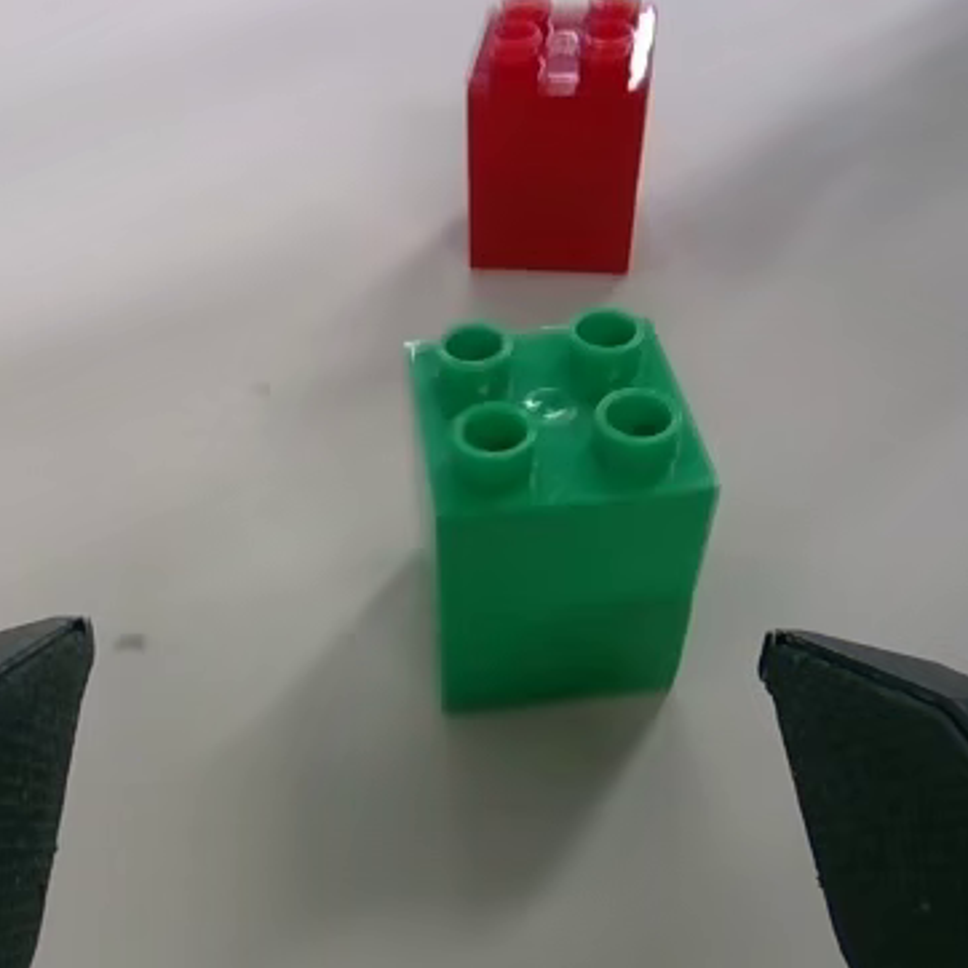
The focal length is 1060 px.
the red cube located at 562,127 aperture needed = 3.0 centimetres
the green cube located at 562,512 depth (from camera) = 11.8 centimetres
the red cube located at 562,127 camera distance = 18.5 centimetres
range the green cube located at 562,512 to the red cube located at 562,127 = 10.0 centimetres
